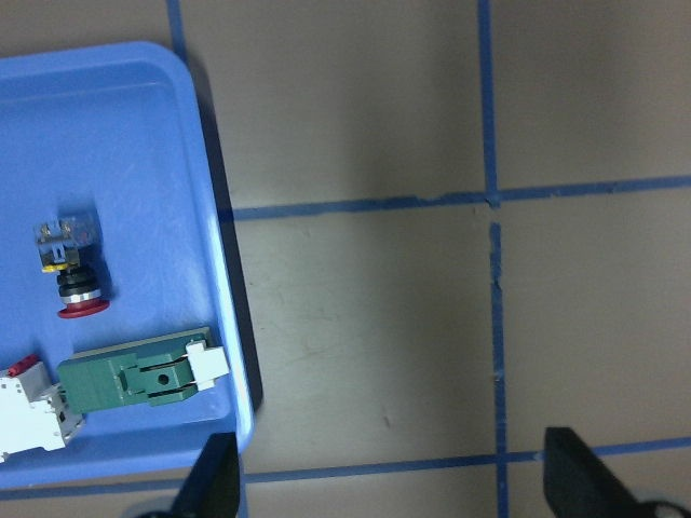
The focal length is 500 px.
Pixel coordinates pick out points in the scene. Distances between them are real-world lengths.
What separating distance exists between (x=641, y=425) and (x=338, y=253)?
32.2cm

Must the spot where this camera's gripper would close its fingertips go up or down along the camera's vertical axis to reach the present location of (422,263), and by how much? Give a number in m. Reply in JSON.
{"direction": "up", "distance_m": 0.055}

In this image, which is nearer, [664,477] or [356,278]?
[356,278]

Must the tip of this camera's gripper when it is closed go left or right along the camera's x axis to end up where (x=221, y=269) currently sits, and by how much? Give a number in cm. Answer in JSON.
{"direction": "left", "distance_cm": 11.1}

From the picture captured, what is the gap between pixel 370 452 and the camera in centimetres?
45.5

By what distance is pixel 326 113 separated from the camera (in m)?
0.40

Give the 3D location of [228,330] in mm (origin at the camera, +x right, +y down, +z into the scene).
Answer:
(-95, 55, 397)

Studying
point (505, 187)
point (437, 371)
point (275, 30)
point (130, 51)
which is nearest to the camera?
point (130, 51)

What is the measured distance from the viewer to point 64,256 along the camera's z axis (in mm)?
382

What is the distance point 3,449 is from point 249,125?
1.074 ft

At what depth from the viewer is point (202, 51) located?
388mm

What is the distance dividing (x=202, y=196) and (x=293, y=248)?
0.277 feet

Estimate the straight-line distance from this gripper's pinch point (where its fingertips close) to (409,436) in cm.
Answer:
31.3

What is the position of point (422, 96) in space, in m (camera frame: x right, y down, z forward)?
(0.059, -0.131, 0.400)

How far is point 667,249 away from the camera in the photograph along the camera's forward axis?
0.43 metres

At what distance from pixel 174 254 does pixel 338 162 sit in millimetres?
156

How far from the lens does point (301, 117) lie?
400 mm

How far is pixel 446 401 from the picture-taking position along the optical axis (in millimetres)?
449

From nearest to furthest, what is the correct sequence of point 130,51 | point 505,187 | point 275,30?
point 130,51 < point 275,30 < point 505,187

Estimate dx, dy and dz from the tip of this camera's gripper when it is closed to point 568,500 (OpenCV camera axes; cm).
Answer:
(4.4, 0.4, -3.1)

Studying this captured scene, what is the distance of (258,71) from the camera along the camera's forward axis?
39.2 cm

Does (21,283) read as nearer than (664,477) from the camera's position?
Yes

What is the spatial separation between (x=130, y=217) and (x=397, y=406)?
280 mm

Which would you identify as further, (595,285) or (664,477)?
(664,477)

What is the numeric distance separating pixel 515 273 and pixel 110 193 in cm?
34.3

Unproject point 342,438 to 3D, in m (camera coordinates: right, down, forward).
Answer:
(-0.005, 0.160, 0.452)

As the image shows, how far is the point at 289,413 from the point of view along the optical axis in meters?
0.45
